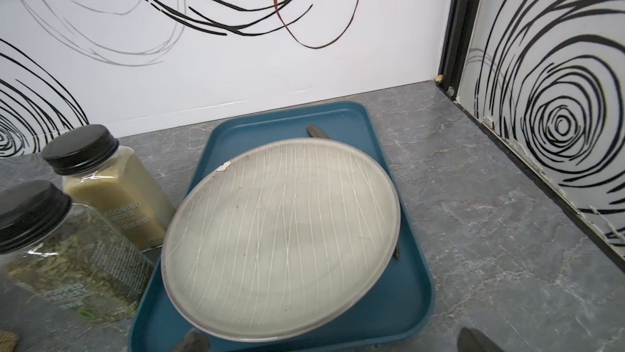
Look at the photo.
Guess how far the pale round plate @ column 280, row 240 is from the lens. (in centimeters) Around 22.8 cm.
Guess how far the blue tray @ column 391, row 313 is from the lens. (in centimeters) Around 18.5 cm.
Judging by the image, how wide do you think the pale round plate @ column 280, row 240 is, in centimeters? That'd be about 19.6 cm.
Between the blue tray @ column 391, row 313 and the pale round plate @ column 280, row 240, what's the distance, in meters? 0.106 m or so.
